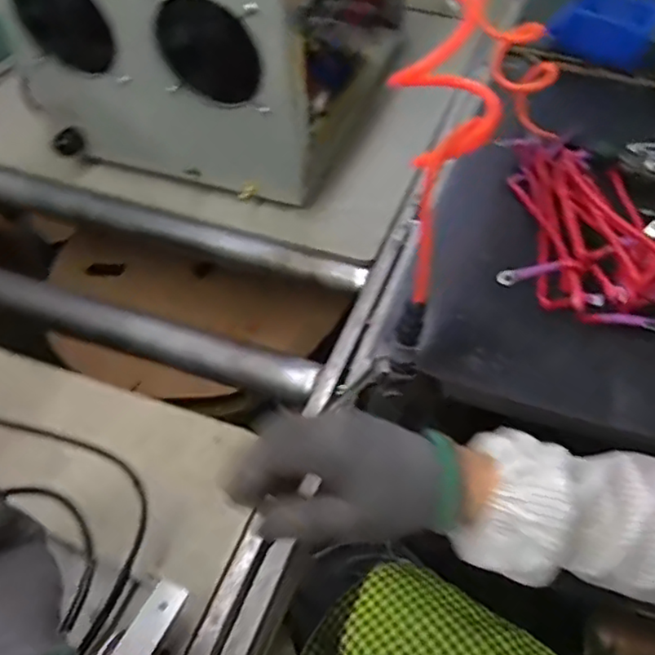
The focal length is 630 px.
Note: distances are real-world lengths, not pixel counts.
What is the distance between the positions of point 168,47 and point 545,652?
670mm

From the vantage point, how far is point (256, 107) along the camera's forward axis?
633 mm

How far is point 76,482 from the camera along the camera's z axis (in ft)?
1.788

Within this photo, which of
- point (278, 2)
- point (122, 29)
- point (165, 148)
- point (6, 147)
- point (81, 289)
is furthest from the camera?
point (81, 289)

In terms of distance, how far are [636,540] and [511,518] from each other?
80 mm

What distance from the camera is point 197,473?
54.8 centimetres

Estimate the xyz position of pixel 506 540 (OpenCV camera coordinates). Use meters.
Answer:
(0.109, 0.128, 0.374)

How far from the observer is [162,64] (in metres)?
0.642

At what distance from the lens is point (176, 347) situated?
0.658m

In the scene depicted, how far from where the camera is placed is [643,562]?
37.2 centimetres

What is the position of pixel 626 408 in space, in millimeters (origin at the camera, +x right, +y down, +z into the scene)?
(279, 75, 557)

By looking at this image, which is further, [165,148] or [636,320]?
[165,148]

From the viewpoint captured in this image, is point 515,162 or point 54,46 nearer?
point 54,46

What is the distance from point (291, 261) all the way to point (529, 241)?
10.77 inches

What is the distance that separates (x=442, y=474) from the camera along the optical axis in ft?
1.261

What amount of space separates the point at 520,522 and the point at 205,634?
25.2 cm

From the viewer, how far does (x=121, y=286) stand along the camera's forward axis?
915 millimetres

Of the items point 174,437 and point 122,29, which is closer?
point 174,437

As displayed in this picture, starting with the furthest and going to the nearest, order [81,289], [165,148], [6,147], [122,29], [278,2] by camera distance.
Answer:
[81,289] → [6,147] → [165,148] → [122,29] → [278,2]

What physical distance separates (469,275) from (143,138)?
1.321 ft

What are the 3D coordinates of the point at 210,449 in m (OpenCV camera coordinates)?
(-0.098, 0.104, 0.565)

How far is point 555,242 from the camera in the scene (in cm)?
63.5

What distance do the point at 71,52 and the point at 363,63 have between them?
390 mm
